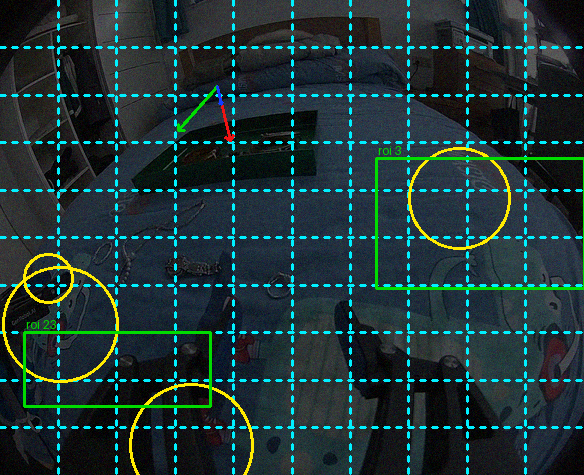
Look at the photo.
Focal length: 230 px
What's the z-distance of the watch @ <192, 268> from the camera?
17.8 centimetres.
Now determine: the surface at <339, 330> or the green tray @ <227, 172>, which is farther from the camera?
The green tray @ <227, 172>.
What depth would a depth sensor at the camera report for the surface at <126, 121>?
108.5 centimetres.
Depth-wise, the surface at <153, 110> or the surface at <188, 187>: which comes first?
The surface at <188, 187>.
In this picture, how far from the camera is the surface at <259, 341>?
13.8 centimetres.
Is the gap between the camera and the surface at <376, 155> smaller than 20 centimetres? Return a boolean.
False
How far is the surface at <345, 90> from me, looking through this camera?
75.1 centimetres.
